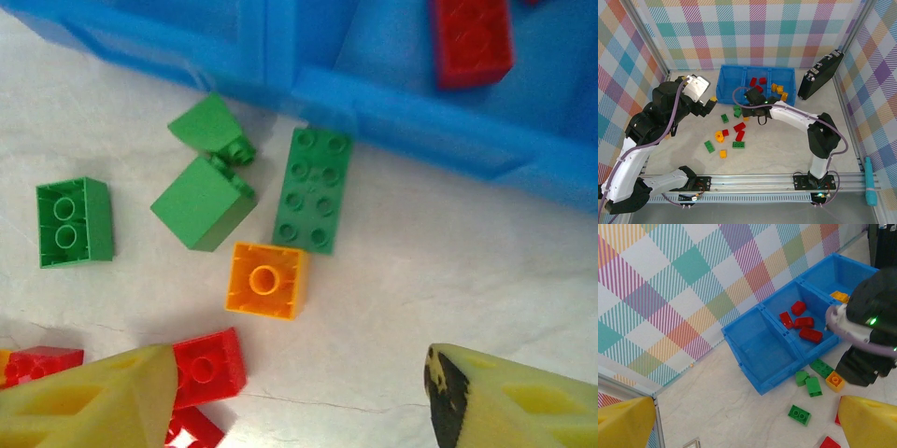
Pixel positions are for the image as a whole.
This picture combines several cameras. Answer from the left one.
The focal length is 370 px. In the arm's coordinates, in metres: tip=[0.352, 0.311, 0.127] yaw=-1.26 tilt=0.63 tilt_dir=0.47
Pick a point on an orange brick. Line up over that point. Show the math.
Orange brick: pixel (267, 280)
Where the gripper would land: (324, 322)
Offset right in the image ≈ -0.023 m
Offset up in the image ≈ 0.022 m
Image right, in the arm's axes = (cos(yaw), sin(yaw)) = (cos(-1.26), sin(-1.26)) = (0.306, -0.952)
Image up, in the arm's axes = (-sin(yaw), cos(yaw)) = (0.952, 0.306)
Move = offset right × image right + offset up × image up = -0.023 × (0.306, -0.952) + 0.022 × (0.952, 0.306) = (0.014, 0.029) m
Goal = tip + move = (0.352, 0.311) + (0.014, 0.029) = (0.366, 0.340) m
Distance to move = √(0.014² + 0.029²) = 0.032 m
Lined up before the move (within 0.02 m)? 0.032 ≥ 0.02, so no
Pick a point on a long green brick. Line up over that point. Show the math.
Long green brick: pixel (313, 190)
Where the gripper would land: (324, 322)
Offset right in the image ≈ -0.002 m
Offset up in the image ≈ 0.069 m
Image right, in the arm's axes = (cos(yaw), sin(yaw)) = (cos(-1.26), sin(-1.26)) = (0.306, -0.952)
Image up, in the arm's axes = (-sin(yaw), cos(yaw)) = (0.952, 0.306)
Move = offset right × image right + offset up × image up = -0.002 × (0.306, -0.952) + 0.069 × (0.952, 0.306) = (0.065, 0.023) m
Goal = tip + move = (0.352, 0.311) + (0.065, 0.023) = (0.417, 0.334) m
Distance to move = √(0.065² + 0.023²) = 0.069 m
Lined up before the move (within 0.02 m)? 0.069 ≥ 0.02, so no
